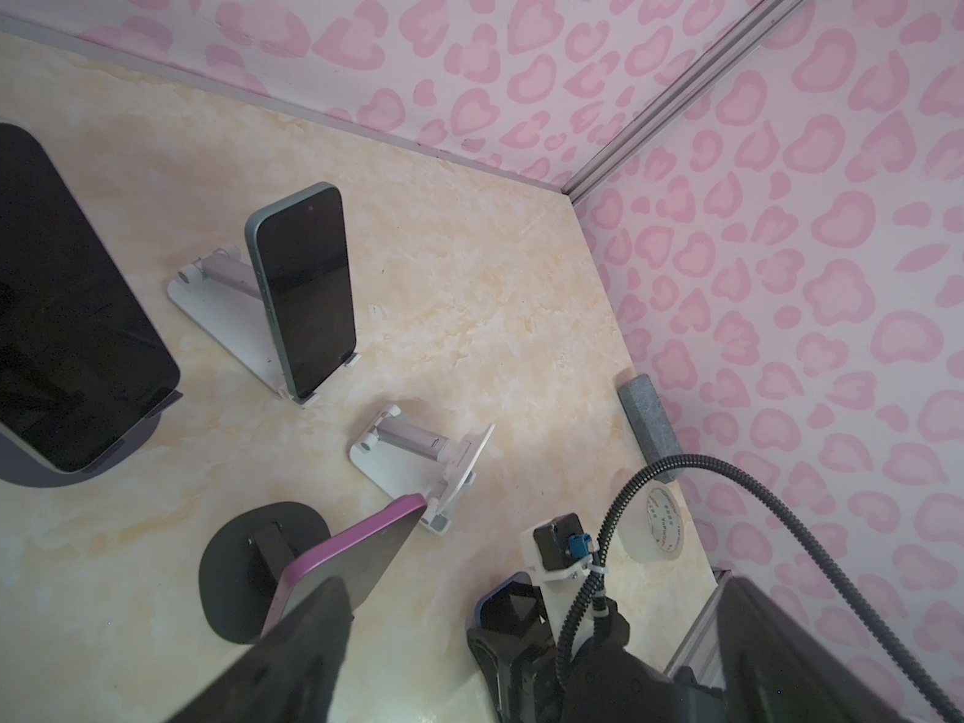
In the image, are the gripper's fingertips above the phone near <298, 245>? no
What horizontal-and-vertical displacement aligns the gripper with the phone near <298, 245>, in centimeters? 14.9 centimeters left and 3.4 centimeters up
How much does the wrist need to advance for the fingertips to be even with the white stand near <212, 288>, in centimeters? about 24.9 centimeters
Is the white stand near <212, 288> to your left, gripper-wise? yes
